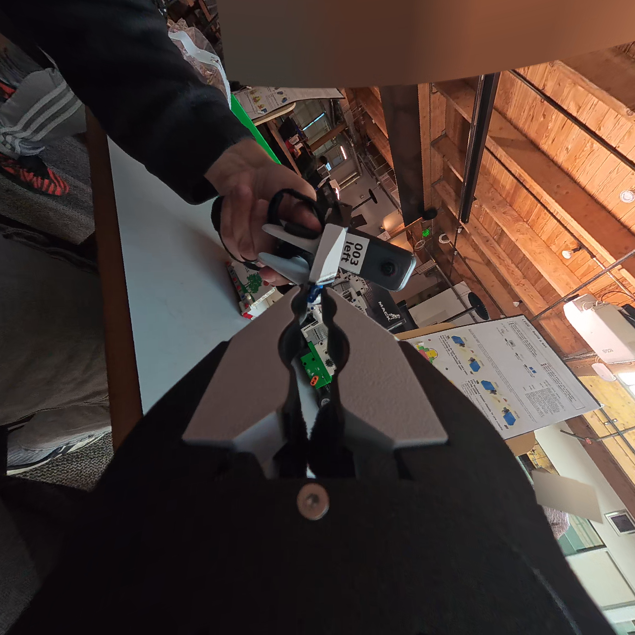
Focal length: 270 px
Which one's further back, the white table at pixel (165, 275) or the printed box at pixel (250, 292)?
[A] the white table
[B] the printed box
B
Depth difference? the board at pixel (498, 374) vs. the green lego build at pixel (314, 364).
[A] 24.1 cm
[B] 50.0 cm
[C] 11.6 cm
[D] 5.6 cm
A
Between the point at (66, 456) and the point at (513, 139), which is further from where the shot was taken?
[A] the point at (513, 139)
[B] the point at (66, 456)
A
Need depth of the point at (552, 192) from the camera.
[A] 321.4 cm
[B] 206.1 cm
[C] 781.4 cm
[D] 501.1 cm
A
